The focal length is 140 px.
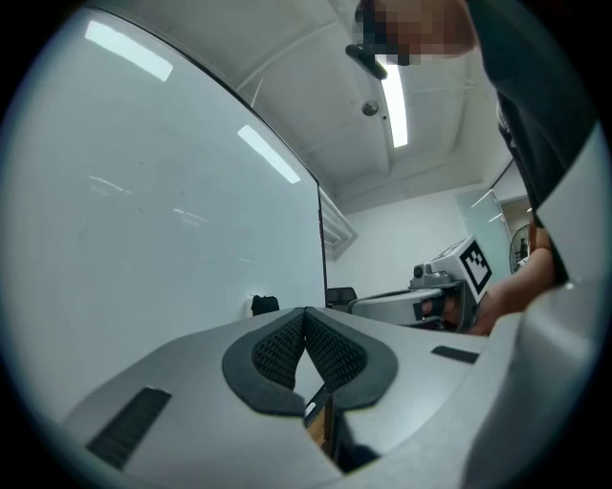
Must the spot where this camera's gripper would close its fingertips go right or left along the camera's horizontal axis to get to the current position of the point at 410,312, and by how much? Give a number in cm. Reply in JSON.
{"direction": "right", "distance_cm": 9.7}

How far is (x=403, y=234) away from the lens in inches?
93.11

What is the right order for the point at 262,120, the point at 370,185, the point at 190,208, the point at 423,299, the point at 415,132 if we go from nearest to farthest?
the point at 423,299 → the point at 190,208 → the point at 262,120 → the point at 415,132 → the point at 370,185

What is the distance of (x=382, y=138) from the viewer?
6.495 ft

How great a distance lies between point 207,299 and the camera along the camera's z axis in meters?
0.186

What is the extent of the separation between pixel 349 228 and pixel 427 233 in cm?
144.2

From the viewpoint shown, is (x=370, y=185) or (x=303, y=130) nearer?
(x=303, y=130)

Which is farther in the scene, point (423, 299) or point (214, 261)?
point (214, 261)

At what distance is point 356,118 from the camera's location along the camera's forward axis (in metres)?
1.752

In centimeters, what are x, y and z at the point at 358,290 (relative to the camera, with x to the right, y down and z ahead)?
(98.8, 91.1, 255.7)

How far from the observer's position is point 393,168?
2770 mm

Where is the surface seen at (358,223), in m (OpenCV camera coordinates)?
(1.114, -0.400, 2.951)

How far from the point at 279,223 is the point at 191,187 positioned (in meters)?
0.232

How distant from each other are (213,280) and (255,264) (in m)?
0.098

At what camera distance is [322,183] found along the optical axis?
9.584 feet

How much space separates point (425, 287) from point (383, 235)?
9.069 feet

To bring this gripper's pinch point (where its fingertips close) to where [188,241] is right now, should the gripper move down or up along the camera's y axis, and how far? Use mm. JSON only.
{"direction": "up", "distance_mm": 56}

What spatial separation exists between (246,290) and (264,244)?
112 millimetres

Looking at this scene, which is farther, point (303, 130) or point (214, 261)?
point (303, 130)

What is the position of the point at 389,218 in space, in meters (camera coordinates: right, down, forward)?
(1.657, -0.485, 2.595)

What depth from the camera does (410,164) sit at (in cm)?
254.7

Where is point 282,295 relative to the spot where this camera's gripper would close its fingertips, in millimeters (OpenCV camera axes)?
(-65, 79, 234)

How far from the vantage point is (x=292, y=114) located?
5.459 feet

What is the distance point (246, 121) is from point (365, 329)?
0.507 m

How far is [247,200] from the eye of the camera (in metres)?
0.299

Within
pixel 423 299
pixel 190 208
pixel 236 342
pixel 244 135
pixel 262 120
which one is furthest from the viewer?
pixel 262 120

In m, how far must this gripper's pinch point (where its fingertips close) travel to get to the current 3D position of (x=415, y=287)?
0.172
